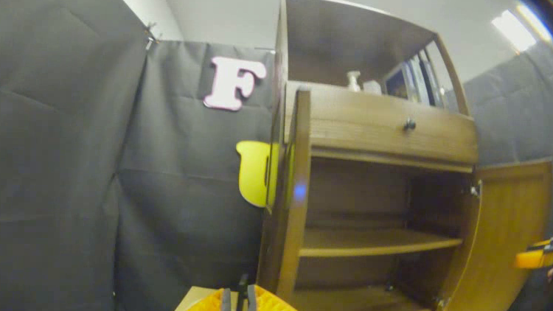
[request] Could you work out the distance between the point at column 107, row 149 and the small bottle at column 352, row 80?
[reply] 103.2 cm
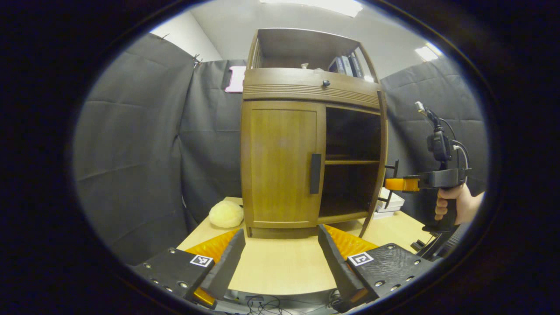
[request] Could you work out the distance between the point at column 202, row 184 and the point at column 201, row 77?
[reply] 88.1 cm
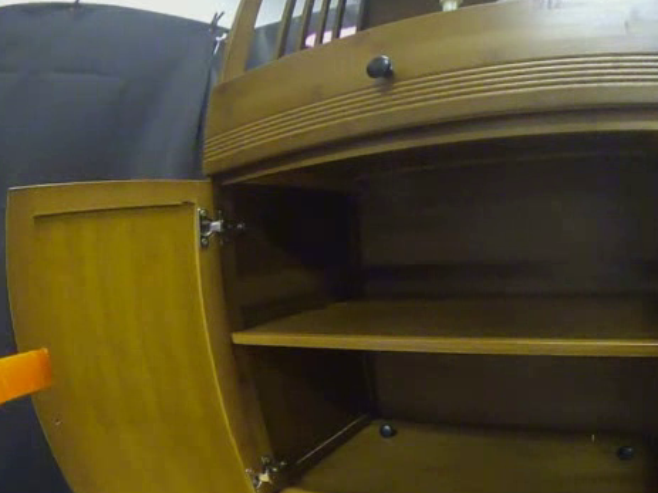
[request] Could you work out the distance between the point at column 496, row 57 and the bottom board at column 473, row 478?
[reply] 56.7 cm
